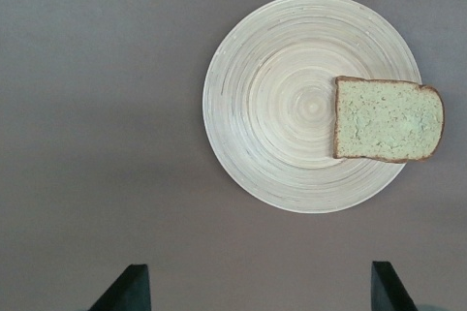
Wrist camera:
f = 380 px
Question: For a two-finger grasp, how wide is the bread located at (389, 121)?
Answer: 5.4 inches

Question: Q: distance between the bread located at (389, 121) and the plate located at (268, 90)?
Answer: Somewhere around 6.8 inches.

